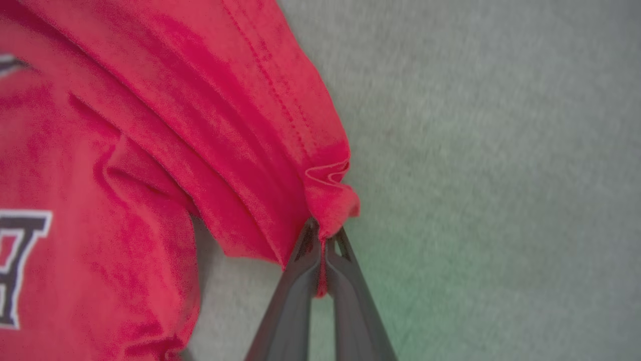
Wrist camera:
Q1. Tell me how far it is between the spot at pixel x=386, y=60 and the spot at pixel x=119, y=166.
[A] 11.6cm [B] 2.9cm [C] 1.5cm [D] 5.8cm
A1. A

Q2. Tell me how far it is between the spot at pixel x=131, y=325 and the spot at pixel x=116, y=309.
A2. 0.9cm.

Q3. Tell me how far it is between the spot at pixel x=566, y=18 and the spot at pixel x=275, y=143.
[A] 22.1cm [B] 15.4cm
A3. B

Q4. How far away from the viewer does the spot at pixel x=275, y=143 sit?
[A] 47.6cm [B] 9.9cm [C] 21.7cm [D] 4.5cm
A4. B

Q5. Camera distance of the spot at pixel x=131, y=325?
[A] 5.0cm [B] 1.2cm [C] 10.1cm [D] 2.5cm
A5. C

